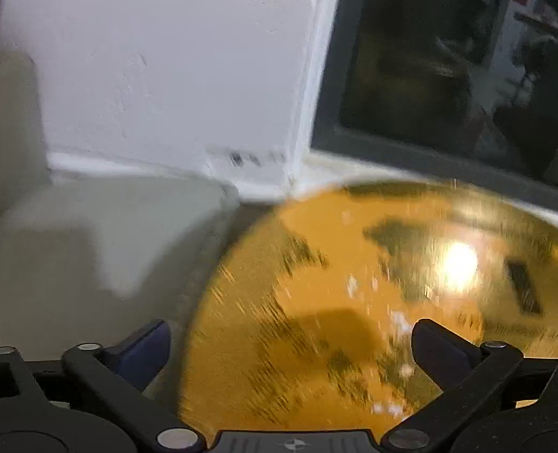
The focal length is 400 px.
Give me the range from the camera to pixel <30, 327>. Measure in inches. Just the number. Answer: 9.8
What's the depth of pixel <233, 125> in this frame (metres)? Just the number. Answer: 0.432
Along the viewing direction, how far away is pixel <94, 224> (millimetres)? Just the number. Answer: 337
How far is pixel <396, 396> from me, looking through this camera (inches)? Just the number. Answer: 6.0
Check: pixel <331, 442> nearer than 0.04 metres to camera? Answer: no
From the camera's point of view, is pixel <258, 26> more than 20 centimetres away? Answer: yes
